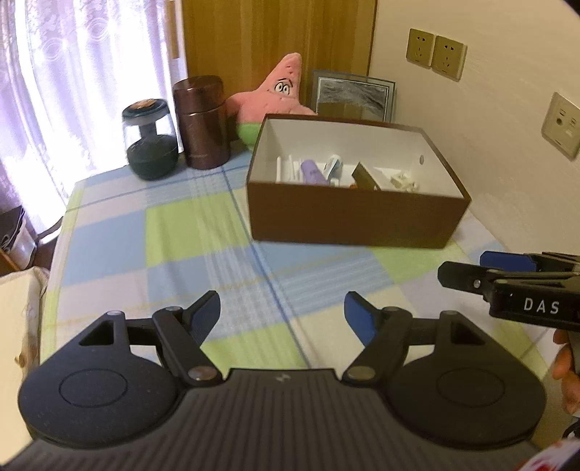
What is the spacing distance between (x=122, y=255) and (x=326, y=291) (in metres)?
0.334

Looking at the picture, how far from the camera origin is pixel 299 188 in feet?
1.139

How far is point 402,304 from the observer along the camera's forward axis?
352mm

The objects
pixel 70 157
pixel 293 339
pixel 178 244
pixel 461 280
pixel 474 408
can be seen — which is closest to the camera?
pixel 474 408

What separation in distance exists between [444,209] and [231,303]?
1.109 ft

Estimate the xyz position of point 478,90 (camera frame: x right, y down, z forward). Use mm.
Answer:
(394, -284, 383)

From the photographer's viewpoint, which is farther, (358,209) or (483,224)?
(483,224)

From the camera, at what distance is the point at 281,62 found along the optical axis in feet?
1.767

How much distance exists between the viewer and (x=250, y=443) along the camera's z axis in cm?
3.9

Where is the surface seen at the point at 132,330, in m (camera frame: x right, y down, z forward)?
(-0.054, 0.036, 0.082)

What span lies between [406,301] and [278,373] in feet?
1.150

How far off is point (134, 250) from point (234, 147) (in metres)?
0.358

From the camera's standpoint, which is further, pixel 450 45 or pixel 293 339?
pixel 450 45

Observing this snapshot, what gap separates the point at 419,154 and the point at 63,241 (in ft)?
2.508

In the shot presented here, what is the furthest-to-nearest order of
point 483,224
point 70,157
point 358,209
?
point 70,157, point 483,224, point 358,209

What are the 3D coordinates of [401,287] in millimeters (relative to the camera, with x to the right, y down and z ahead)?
(177, 85, 372)

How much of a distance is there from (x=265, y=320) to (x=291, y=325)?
0.115ft

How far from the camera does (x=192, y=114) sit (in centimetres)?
48.1

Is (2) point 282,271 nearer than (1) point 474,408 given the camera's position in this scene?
No

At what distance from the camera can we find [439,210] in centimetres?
35.6

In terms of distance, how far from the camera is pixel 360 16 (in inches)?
20.79

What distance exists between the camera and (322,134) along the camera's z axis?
0.537m

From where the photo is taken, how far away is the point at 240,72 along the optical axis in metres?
0.549
